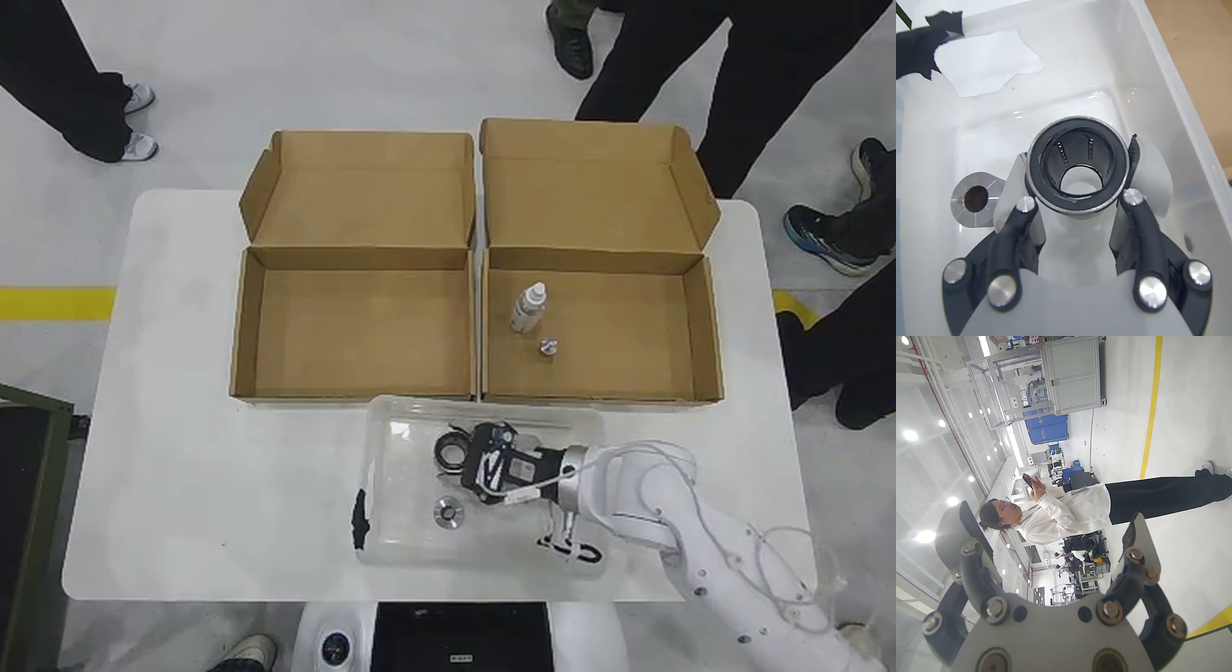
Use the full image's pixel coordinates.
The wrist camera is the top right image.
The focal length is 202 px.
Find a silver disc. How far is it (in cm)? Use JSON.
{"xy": [975, 198], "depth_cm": 14.1}
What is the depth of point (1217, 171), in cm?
8.1
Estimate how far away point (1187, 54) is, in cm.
21.5
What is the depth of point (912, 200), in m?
0.186
